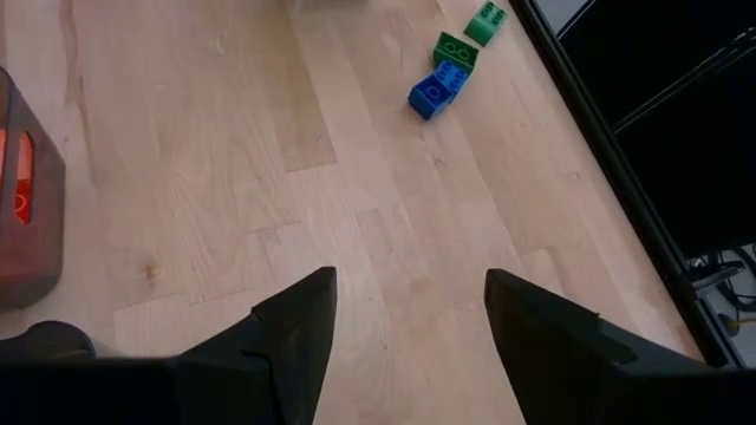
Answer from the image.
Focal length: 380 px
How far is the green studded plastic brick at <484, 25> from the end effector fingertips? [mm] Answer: 431 mm
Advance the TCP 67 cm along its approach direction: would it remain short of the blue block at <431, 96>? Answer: no
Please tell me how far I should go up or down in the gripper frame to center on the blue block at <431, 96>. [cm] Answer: 3.4 cm up
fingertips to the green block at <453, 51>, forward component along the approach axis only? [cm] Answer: 35.1 cm
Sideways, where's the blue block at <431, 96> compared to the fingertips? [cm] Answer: 4.0 cm to the right
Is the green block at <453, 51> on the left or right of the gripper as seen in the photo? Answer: right
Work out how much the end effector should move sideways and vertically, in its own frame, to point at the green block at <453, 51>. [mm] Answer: 67 mm to the right, 78 mm up
